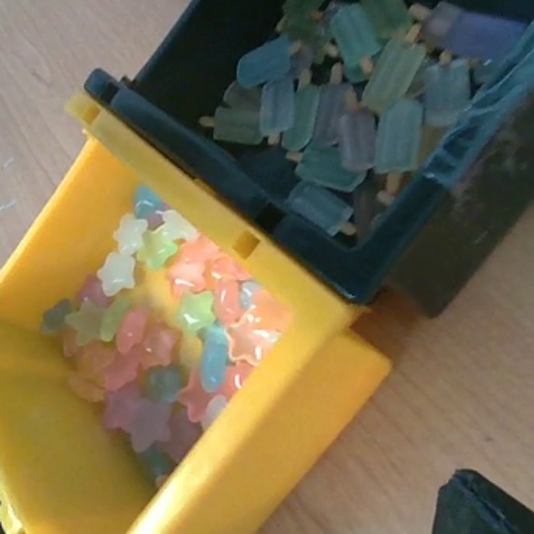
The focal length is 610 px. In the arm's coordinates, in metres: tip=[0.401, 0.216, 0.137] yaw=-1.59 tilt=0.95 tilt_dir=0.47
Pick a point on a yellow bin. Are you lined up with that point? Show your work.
Yellow bin: pixel (237, 447)
Where the gripper would land, going straight down: (436, 504)
Error right in the picture: about -0.027 m
Error up in the picture: about 0.013 m
Picture right, in the arm's axes = (cos(yaw), sin(yaw)) = (cos(-1.59), sin(-1.59)) = (-0.019, -1.000)
Picture up, in the arm's axes = (-sin(yaw), cos(yaw)) = (1.000, -0.019)
Move = error right * picture right + error up * picture up = -0.027 * (-0.019, -1.000) + 0.013 * (1.000, -0.019) = (0.014, 0.027) m
Goal = tip + move = (0.401, 0.216) + (0.014, 0.027) = (0.415, 0.243) m
Length of the move = sqrt(0.014^2 + 0.027^2) = 0.030 m
Lined up (within 0.02 m)? 0.030 >= 0.02, so no
